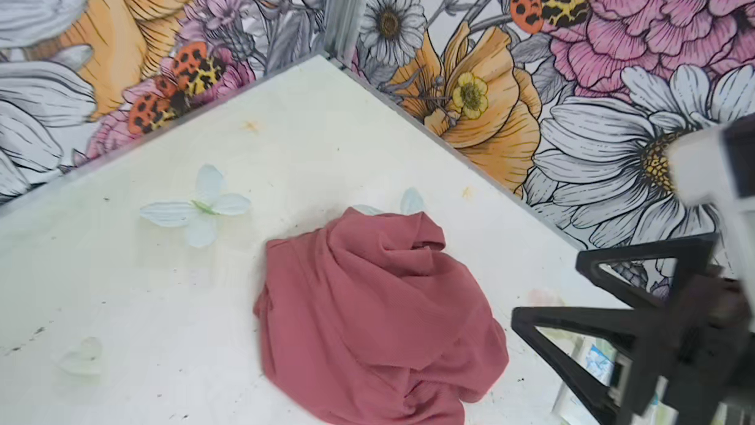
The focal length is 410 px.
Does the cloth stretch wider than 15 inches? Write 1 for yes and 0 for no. 0
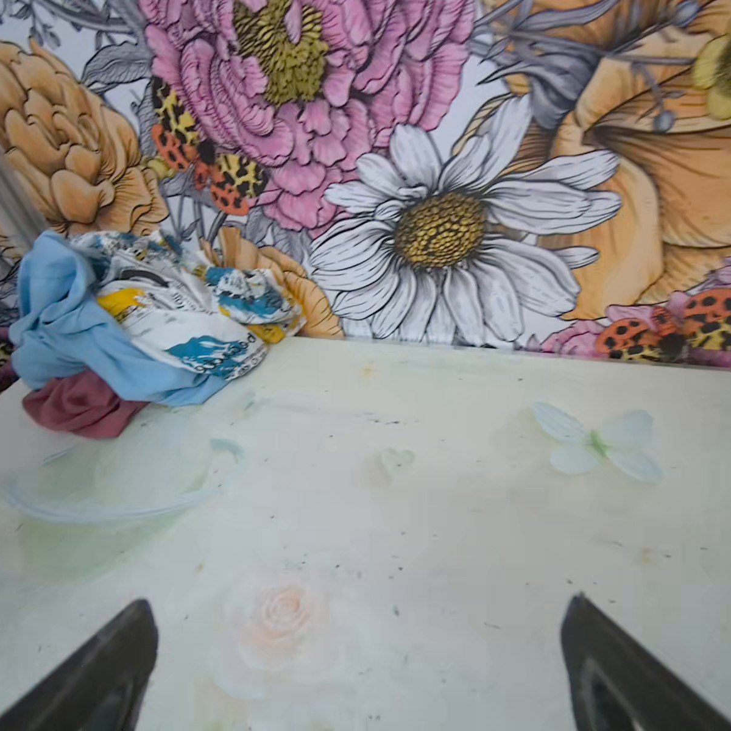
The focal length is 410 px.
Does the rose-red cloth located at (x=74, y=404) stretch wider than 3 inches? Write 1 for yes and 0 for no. 1
